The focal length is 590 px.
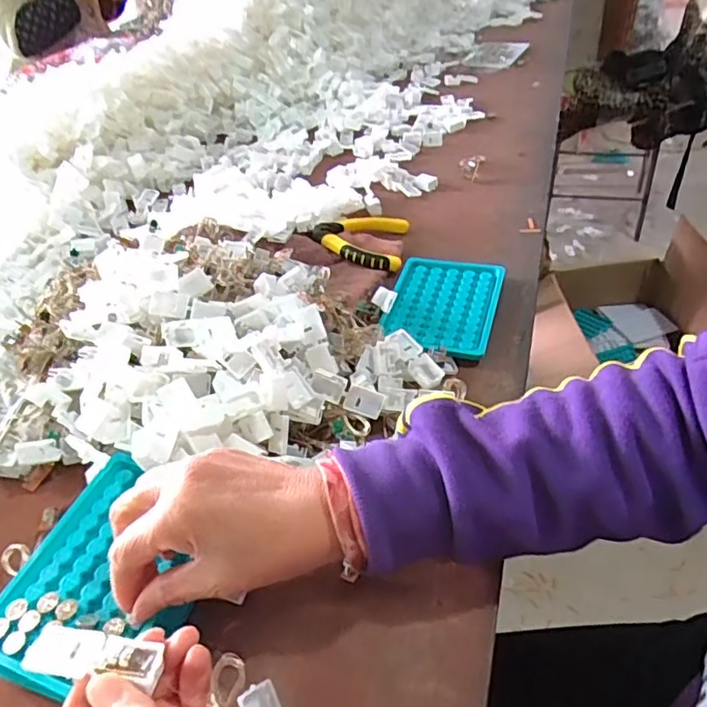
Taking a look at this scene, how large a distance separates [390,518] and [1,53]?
2.035 metres

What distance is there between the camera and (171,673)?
0.862ft

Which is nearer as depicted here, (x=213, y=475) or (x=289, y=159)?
(x=213, y=475)

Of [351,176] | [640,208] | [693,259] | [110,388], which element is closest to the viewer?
[110,388]

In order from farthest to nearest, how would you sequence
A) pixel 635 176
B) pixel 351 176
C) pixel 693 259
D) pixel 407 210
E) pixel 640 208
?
pixel 635 176
pixel 640 208
pixel 693 259
pixel 351 176
pixel 407 210

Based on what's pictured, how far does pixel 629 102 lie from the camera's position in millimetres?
1708

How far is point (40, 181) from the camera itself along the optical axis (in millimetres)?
759

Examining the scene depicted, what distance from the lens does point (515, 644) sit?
1.729ft

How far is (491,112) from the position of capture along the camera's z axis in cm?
89.7

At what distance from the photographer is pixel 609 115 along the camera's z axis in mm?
1727

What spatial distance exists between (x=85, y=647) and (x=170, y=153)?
0.718 m

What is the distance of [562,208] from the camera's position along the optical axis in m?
1.983

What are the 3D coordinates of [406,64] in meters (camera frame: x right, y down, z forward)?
(0.097, -0.531, 1.078)

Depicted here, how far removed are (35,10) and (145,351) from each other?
5.430ft

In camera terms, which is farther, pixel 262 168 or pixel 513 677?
pixel 262 168

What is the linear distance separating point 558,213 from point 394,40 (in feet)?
3.567

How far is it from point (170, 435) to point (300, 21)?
897 mm

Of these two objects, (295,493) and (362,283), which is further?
(362,283)

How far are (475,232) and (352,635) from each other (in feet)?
1.545

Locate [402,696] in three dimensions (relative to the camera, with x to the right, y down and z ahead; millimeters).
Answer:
(25, 177, 303)

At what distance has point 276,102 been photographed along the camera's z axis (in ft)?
3.078

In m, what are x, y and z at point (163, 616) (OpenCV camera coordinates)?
(-0.101, 0.139, 0.312)

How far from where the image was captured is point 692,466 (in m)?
0.289
